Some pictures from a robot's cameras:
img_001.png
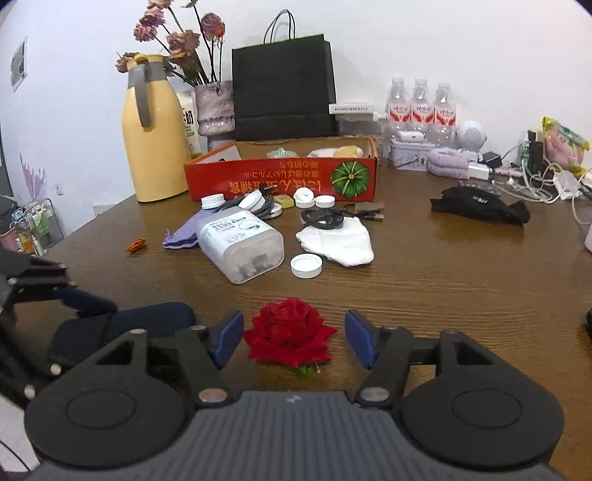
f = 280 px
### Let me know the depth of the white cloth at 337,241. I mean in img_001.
11.3 in

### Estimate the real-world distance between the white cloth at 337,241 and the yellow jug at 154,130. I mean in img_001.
15.9 in

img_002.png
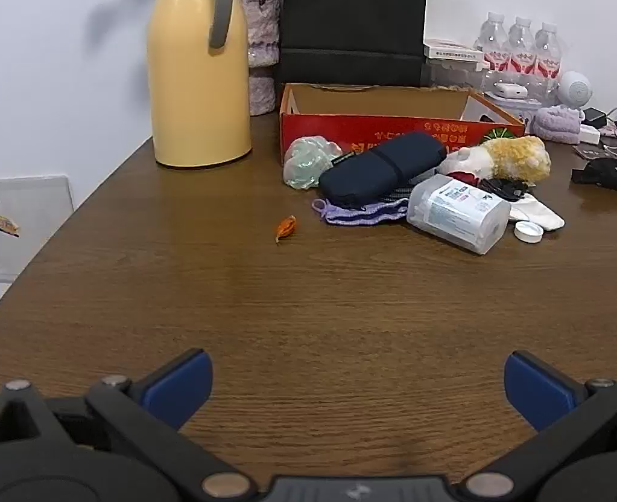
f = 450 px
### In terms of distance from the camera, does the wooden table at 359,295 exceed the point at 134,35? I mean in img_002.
No

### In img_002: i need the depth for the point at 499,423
8.9 in

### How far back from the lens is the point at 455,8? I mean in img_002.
29.8 in

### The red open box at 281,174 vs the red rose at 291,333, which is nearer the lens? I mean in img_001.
The red rose

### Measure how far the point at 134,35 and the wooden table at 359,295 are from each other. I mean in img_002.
30.8 in

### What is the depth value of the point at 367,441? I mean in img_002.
8.8 in

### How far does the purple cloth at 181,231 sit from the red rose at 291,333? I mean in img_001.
10.7 in

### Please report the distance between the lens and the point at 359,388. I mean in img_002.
10.2 in

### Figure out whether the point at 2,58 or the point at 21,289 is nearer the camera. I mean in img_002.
The point at 21,289

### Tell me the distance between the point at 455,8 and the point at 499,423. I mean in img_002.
31.6 in

